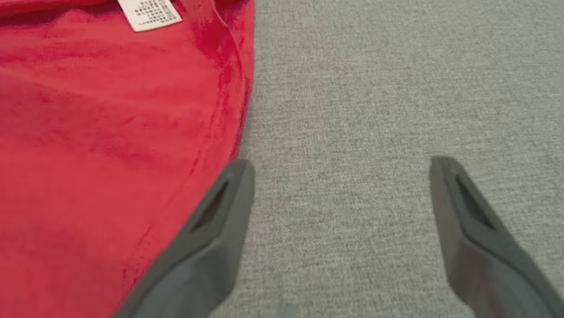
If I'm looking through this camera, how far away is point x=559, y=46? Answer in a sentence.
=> The z-distance from the camera to point x=559, y=46 is 234 mm.
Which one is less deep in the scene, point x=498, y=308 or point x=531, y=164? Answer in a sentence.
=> Out of point x=498, y=308 and point x=531, y=164, closest to the camera is point x=498, y=308.
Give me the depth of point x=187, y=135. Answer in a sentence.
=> Measured from the camera, point x=187, y=135 is 190 mm away.
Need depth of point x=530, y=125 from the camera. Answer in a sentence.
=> Point x=530, y=125 appears at a camera distance of 193 mm.
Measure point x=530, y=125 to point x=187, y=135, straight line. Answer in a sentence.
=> The 3D distance between point x=530, y=125 and point x=187, y=135 comes to 153 mm.
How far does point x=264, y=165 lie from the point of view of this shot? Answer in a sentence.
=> From the lens, point x=264, y=165 is about 182 mm away.
